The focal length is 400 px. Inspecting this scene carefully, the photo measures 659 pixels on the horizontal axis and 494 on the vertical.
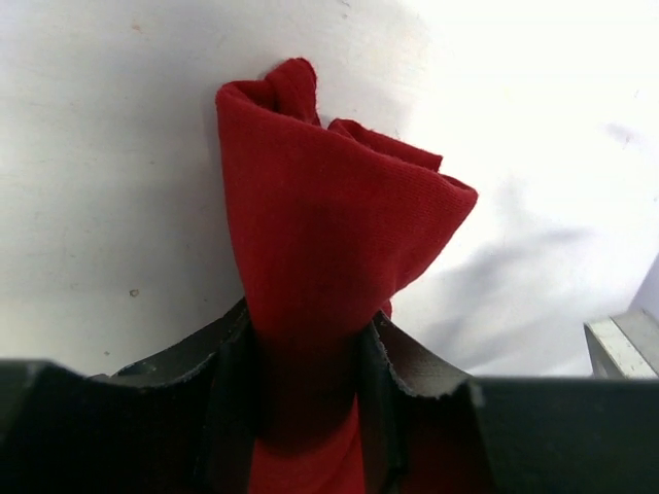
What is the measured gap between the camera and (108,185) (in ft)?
0.36

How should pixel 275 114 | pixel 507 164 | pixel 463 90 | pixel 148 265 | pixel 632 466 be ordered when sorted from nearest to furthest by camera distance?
pixel 632 466 < pixel 275 114 < pixel 148 265 < pixel 463 90 < pixel 507 164

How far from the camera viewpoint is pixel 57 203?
0.343ft

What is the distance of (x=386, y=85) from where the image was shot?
5.87 inches

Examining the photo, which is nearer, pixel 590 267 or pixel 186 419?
pixel 186 419

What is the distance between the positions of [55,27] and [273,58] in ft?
0.18

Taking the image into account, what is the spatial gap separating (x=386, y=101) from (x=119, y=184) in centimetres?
9.8

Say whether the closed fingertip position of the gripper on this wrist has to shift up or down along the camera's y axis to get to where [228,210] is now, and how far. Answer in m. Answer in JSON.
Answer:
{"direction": "up", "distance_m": 0.030}

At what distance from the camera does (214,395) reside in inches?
2.96

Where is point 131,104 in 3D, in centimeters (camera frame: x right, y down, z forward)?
(-5.2, -3.8, 10.5)

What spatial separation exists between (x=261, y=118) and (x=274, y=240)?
1.27 inches

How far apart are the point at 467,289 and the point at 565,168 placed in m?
0.10

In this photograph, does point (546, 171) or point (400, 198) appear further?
point (546, 171)

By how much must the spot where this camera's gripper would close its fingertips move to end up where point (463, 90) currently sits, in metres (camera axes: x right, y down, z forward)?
(0.065, -0.087, 0.024)

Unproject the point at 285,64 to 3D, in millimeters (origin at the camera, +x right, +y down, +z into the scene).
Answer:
(-13, -56, 122)

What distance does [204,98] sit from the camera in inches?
4.52

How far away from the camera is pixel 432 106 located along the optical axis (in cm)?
16.7

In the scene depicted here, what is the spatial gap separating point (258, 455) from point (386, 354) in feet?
0.23

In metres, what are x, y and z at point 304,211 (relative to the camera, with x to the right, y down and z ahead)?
(-0.006, -0.010, 0.107)

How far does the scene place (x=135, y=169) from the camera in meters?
0.11

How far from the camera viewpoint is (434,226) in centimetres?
12.3

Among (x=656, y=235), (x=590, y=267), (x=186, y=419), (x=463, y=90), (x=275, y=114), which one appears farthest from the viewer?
(x=656, y=235)

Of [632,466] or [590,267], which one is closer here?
[632,466]

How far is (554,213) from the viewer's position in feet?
0.90

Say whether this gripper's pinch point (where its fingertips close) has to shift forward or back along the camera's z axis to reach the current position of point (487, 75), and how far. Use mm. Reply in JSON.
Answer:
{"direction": "forward", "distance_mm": 29}

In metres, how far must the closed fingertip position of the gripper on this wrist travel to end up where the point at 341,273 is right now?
0.04

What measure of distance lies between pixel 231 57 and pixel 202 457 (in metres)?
0.10
